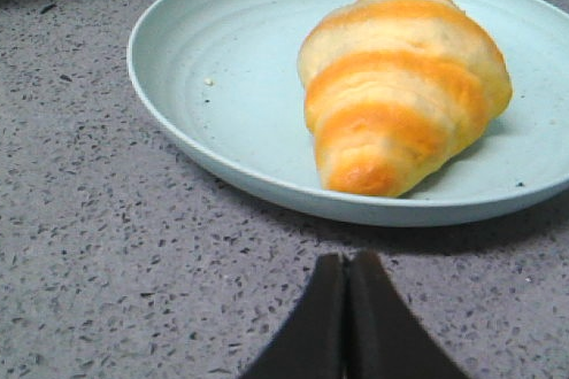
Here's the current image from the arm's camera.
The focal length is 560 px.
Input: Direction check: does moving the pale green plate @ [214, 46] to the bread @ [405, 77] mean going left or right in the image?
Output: right
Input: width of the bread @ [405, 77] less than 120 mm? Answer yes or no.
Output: Yes
